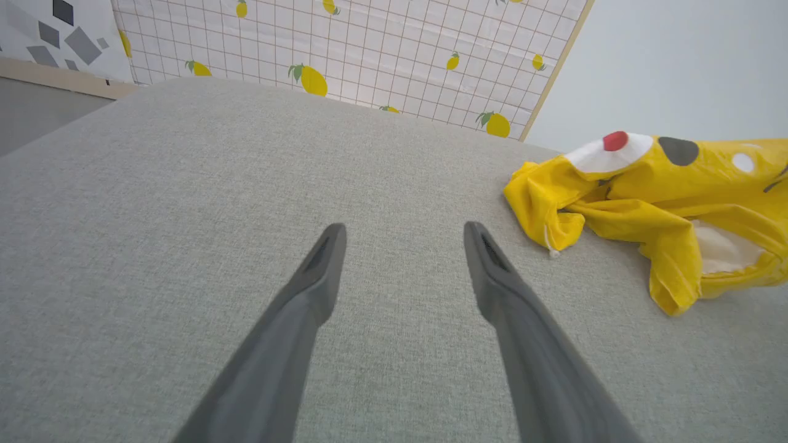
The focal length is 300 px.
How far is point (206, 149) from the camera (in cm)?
26.5
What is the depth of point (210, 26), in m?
0.801
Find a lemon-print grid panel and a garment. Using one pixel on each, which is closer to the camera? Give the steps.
Lemon-print grid panel: pixel (369, 48), depth ≈ 82.3 cm
Garment: pixel (647, 196), depth ≈ 25.6 cm
Depths: 25.6 < 82.3
Closer to the camera: garment
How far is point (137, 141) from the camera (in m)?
0.261
